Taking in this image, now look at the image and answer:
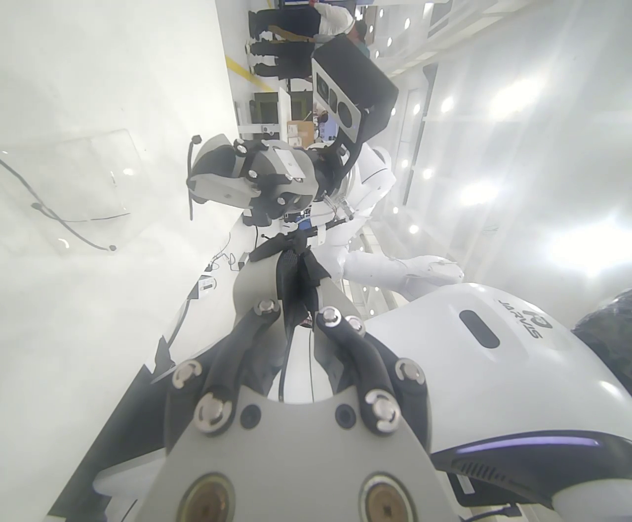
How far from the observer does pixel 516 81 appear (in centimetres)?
345.6

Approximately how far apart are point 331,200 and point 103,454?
0.706 m

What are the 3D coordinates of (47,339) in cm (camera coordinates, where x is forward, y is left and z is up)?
(18.8, 21.9, -6.8)

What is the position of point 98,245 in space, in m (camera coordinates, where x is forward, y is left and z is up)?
(0.233, 0.217, 0.015)

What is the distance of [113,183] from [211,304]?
6.036 ft

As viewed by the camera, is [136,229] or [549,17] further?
[549,17]

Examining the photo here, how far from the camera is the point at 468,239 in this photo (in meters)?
4.445

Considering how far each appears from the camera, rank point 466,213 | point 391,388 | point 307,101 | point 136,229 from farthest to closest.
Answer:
point 466,213
point 307,101
point 136,229
point 391,388

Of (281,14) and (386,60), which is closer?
(281,14)

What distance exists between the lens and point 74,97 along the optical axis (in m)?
0.213

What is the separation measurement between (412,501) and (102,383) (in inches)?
12.46

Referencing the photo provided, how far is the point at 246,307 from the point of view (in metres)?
0.107

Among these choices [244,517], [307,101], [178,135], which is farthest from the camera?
[307,101]

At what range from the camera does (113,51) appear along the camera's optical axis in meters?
0.256

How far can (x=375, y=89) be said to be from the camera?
15.0 cm

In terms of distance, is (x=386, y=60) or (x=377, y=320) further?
(x=386, y=60)

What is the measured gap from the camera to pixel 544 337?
11.68 inches

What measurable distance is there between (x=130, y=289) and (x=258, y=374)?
277 mm

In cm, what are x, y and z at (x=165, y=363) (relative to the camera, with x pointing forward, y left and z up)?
(80.6, 50.7, -37.9)

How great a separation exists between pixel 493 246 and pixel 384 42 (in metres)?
4.919

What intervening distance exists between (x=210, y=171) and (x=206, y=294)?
1.837m

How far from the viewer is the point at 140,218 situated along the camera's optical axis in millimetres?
290

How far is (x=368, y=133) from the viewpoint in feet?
0.564
